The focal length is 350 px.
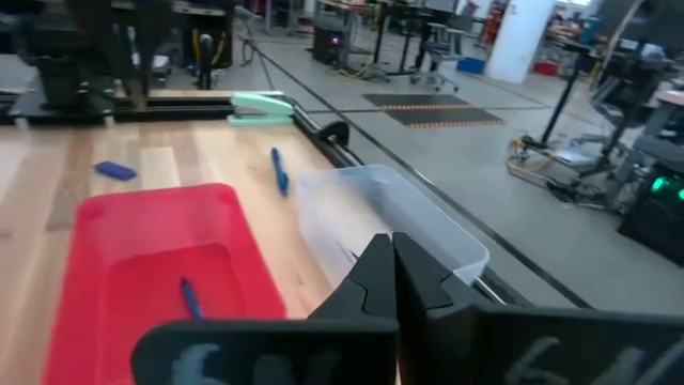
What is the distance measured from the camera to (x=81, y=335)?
0.730 ft

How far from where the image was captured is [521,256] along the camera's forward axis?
5.980 ft

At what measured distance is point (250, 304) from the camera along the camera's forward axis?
295 millimetres

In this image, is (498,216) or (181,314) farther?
(498,216)

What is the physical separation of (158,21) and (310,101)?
10.548ft

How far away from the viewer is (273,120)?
2.131ft

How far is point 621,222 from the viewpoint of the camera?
226.3cm

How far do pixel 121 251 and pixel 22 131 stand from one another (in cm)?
33.8

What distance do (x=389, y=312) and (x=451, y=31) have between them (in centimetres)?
499.3

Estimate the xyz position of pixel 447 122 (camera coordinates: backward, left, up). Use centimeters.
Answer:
(-351.9, -101.2, 74.4)

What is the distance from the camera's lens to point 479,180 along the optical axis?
2.52 metres

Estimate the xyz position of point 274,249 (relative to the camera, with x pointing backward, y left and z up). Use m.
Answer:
(-0.367, 0.078, -0.057)

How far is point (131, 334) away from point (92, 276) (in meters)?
0.06

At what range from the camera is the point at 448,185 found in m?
2.37

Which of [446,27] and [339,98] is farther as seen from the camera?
[446,27]

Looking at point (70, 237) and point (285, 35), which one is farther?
point (285, 35)

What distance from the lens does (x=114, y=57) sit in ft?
0.93

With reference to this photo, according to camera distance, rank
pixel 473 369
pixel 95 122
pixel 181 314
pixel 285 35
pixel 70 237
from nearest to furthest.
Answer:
pixel 473 369 → pixel 181 314 → pixel 70 237 → pixel 95 122 → pixel 285 35

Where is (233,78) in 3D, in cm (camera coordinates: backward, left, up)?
(-359.6, 118.6, 121.8)

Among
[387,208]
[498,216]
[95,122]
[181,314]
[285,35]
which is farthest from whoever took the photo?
[285,35]

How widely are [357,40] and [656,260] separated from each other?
172.75 inches

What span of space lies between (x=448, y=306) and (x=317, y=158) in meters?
0.51

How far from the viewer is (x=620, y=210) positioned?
94.77 inches
